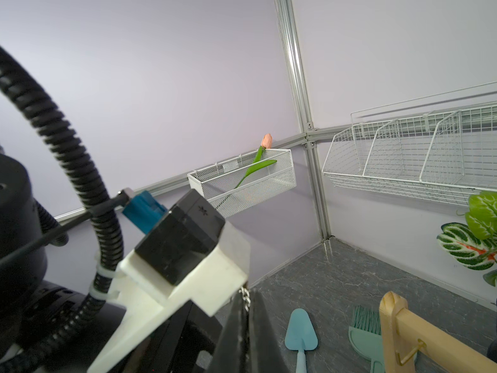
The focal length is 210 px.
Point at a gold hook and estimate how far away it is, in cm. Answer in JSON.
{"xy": [421, 344], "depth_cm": 18.2}
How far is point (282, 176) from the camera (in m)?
0.60
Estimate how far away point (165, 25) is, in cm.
55.7
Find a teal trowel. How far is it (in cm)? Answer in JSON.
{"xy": [301, 338], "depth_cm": 48.4}
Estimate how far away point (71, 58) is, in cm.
48.3
